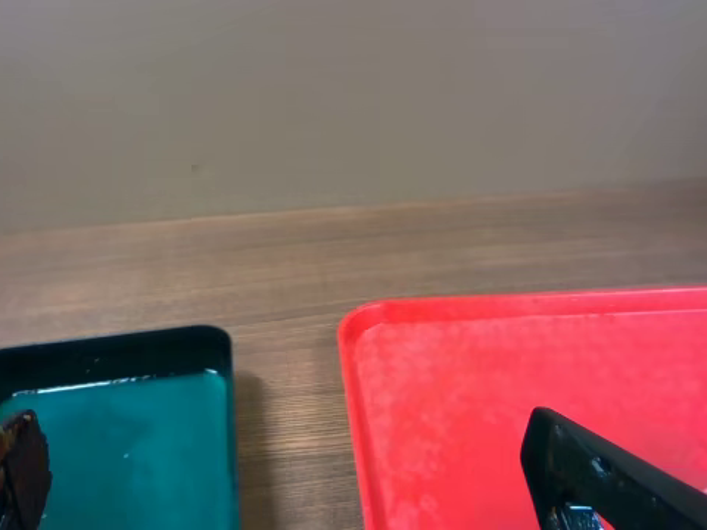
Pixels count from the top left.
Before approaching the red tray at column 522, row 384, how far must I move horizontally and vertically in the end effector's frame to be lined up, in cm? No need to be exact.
right by 16 / down by 14
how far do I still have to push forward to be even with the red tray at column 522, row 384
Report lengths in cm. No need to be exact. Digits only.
19
